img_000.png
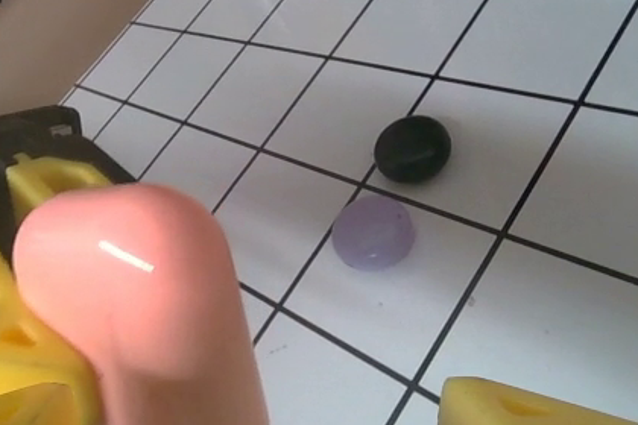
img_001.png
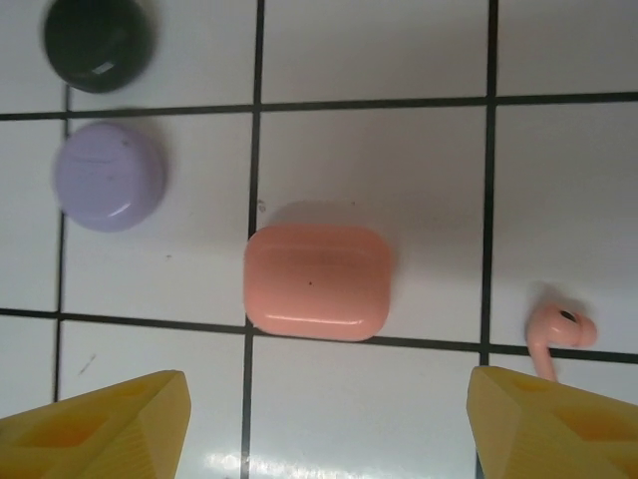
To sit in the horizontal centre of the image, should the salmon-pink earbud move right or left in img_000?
right

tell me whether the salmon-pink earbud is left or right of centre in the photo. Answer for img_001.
right

